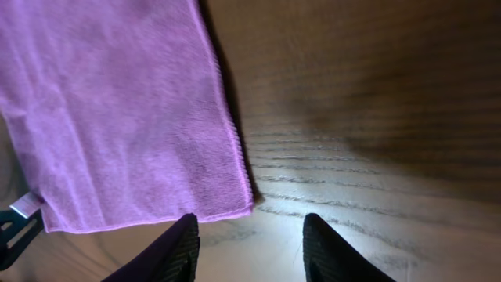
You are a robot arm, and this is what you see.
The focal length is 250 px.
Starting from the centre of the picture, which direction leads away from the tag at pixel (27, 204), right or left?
Right

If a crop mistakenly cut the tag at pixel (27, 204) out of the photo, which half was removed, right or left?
Left

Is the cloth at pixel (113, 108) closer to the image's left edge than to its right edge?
Yes

